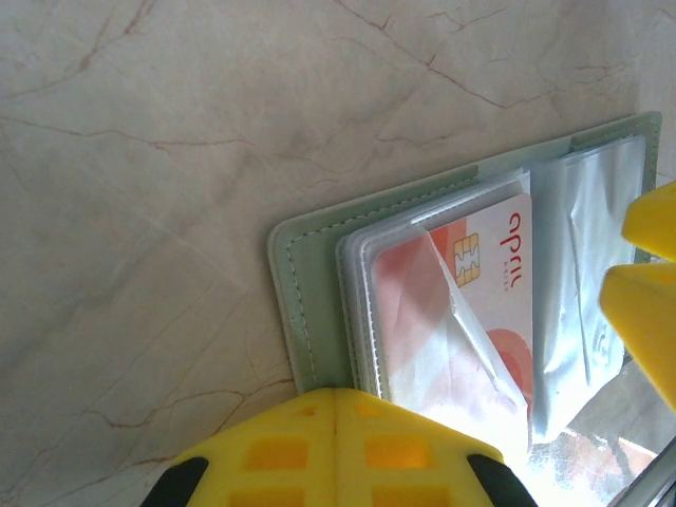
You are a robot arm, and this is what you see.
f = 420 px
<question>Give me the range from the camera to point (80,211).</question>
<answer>62 millimetres.</answer>
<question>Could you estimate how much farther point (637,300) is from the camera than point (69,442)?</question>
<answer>33 millimetres.</answer>
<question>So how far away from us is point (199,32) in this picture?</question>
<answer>66 millimetres.</answer>
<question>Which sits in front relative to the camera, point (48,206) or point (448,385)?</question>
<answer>Point (48,206).</answer>
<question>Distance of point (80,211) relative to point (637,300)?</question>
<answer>120 millimetres.</answer>
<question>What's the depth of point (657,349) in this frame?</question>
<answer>98 millimetres.</answer>
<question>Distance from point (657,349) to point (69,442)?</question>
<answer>125 millimetres.</answer>
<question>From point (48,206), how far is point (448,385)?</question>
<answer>88 millimetres.</answer>
